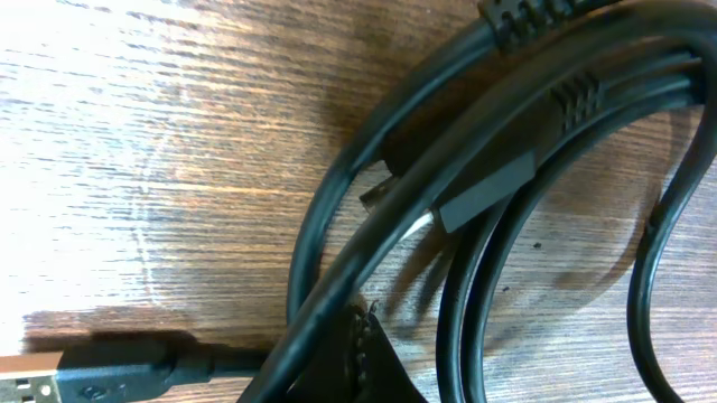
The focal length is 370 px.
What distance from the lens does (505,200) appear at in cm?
8.8

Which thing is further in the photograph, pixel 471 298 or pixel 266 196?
pixel 471 298

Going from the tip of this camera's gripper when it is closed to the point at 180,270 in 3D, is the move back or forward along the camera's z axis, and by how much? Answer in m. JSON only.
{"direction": "back", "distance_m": 0.018}

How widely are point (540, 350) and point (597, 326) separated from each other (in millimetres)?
23

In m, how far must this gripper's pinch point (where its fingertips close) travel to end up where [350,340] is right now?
0.021

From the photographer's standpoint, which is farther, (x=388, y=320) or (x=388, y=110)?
(x=388, y=320)

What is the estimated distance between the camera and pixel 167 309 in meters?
0.081

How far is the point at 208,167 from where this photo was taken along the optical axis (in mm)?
70

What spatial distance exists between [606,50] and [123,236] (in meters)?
0.100

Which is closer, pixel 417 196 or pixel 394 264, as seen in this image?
pixel 417 196

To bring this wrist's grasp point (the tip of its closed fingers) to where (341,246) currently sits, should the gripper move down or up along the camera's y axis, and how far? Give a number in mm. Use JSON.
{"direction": "up", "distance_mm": 23}

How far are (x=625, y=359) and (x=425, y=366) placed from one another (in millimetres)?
90

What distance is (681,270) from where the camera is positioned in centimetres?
12.6

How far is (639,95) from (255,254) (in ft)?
0.310

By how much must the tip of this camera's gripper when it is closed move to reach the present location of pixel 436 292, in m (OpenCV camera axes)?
(0.022, -0.009, 0.005)

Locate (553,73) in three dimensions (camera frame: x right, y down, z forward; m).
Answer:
(0.036, -0.024, 0.066)

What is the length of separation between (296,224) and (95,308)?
4.6 centimetres

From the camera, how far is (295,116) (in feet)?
0.232

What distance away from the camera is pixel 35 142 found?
6.1 cm

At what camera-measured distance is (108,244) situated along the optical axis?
0.234 feet

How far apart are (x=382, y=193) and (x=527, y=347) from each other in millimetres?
83

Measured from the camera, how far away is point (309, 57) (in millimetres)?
67

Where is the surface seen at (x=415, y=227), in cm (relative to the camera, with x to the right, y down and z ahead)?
(1.4, 0.6, 8.9)

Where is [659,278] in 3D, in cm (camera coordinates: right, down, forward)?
(10.4, 2.6, 12.5)

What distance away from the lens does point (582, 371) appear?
0.447 ft
